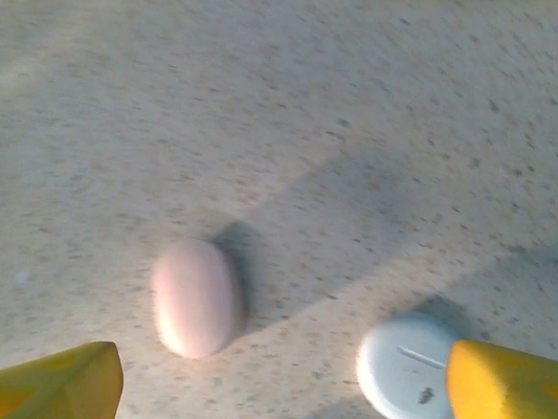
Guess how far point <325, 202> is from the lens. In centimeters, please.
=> 22.3 cm
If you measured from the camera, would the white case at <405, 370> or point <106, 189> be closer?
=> the white case at <405, 370>
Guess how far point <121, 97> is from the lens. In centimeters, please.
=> 26.7 cm
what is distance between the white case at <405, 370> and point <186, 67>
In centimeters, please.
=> 21.4 cm
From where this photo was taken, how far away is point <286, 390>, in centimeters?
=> 20.6 cm
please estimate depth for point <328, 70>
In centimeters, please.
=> 23.9 cm
